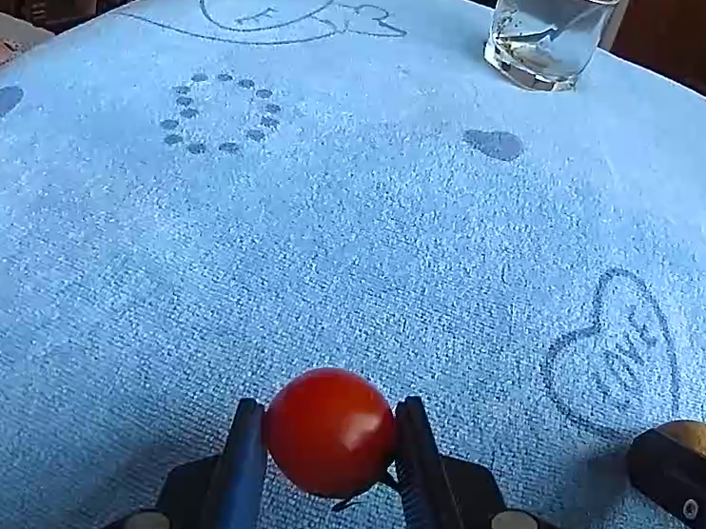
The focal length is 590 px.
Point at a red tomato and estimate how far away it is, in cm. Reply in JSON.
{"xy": [327, 429], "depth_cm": 10.8}
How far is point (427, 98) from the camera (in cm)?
29.4
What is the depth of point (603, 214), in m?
0.247
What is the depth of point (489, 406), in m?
0.166
